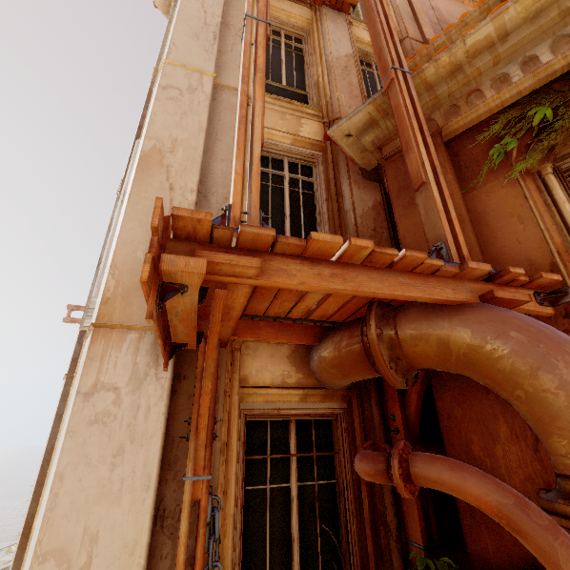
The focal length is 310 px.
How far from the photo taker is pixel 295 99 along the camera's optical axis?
5.75m

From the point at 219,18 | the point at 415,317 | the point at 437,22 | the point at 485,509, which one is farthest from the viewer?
the point at 437,22

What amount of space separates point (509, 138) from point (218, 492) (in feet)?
13.8

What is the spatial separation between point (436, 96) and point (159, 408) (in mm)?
4239

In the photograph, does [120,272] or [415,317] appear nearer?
[415,317]

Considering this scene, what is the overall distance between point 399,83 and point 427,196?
4.71 ft

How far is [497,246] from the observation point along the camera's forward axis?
2789 millimetres

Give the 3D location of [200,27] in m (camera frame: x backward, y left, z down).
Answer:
(-4.90, 1.35, -4.12)

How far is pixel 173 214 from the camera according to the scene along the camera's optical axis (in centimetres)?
145

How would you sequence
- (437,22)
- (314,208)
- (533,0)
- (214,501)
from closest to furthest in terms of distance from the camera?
(214,501) < (533,0) < (314,208) < (437,22)

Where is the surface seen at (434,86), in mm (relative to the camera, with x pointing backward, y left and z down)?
(-3374, -1668, -2222)

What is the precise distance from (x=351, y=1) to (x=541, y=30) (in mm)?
5256

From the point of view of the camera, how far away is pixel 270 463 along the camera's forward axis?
3.05m

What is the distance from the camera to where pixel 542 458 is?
200 centimetres

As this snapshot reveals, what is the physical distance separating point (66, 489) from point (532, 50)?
5.44 m

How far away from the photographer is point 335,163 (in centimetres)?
477

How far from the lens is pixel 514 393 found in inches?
66.6

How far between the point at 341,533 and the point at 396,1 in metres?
11.6

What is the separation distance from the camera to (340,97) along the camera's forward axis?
540cm

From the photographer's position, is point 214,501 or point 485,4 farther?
point 485,4

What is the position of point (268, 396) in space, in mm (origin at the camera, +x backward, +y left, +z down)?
(-3104, 169, 1138)

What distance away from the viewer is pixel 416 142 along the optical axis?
2707 millimetres

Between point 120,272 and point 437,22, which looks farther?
point 437,22
